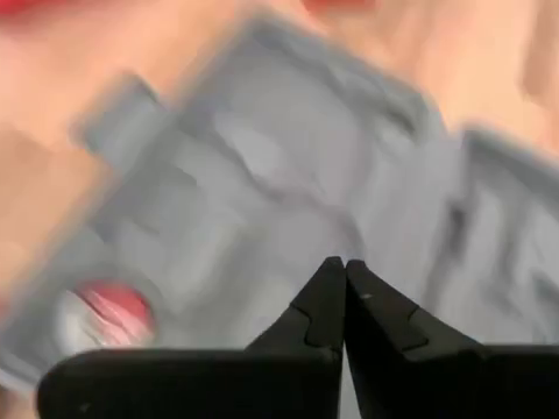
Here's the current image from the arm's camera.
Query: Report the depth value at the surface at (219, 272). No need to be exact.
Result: 18cm
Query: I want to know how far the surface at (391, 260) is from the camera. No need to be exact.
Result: 19cm
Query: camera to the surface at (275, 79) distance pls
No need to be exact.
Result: 23cm
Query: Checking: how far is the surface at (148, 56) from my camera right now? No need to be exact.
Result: 23cm
